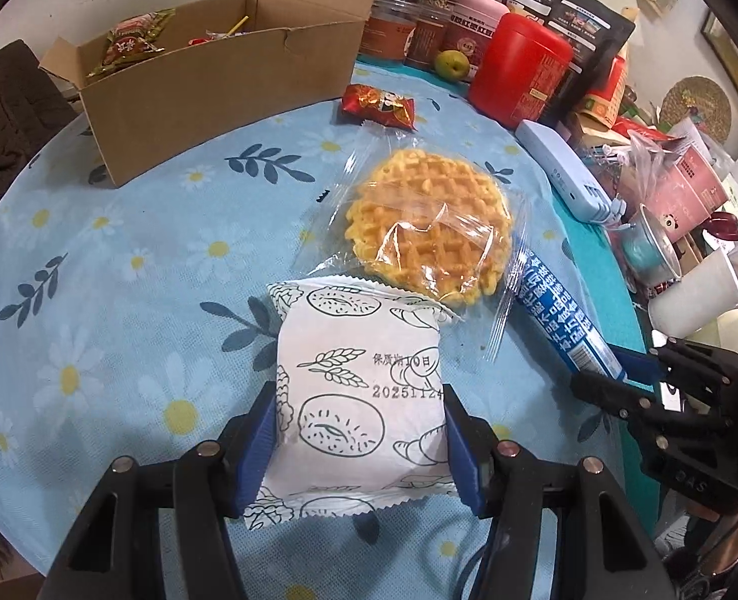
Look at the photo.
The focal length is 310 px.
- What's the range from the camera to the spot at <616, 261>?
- Maybe 25.0 centimeters.
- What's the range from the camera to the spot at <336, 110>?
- Maybe 24.1 centimeters.
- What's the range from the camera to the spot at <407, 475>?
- Maybe 8.6 centimeters.
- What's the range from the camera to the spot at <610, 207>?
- Maybe 24.0 centimeters.
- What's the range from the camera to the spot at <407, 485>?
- Maybe 8.9 centimeters.
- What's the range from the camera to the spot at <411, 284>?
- Maybe 13.5 centimeters.
